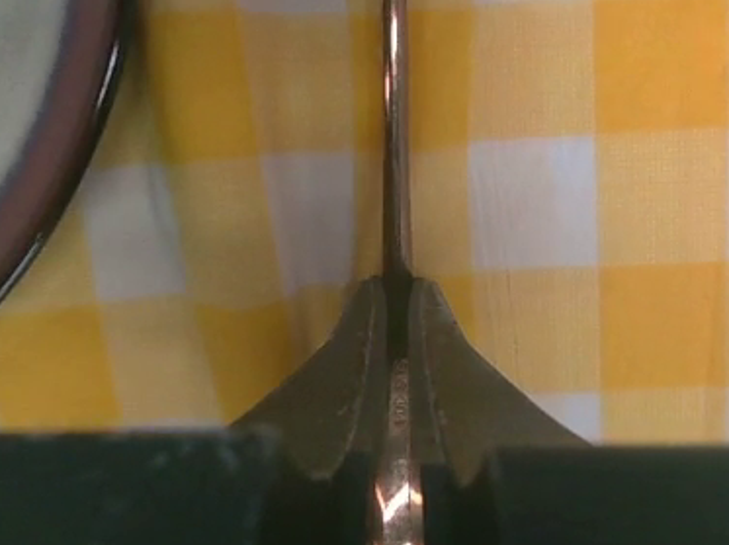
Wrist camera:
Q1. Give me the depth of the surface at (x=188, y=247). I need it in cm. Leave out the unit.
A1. 15.0

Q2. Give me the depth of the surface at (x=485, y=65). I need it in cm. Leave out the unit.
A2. 13.9

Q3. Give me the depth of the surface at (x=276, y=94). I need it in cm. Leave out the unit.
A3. 14.1

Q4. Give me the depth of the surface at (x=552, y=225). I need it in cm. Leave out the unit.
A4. 14.5

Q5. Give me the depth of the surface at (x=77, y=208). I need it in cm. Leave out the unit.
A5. 14.9

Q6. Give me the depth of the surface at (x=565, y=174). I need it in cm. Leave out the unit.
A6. 14.2

